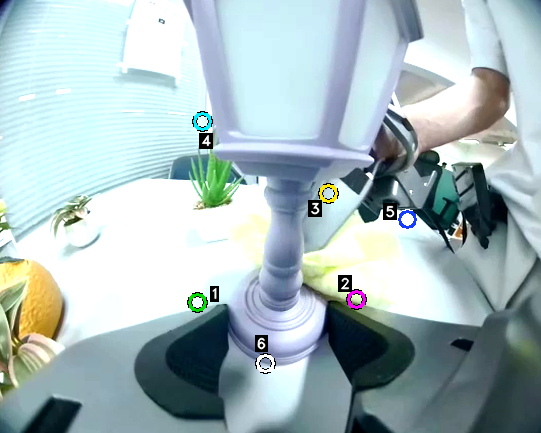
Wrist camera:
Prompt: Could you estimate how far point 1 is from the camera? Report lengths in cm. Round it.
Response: 11

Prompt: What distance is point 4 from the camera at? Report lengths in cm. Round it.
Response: 88

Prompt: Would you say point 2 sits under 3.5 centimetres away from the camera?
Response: No.

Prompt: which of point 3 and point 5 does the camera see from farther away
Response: point 5

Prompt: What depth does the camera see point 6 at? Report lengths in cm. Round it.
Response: 7

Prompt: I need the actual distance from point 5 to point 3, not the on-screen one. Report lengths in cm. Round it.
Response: 34

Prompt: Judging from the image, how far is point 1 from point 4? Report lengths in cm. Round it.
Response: 110

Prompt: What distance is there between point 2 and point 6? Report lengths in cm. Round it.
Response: 7

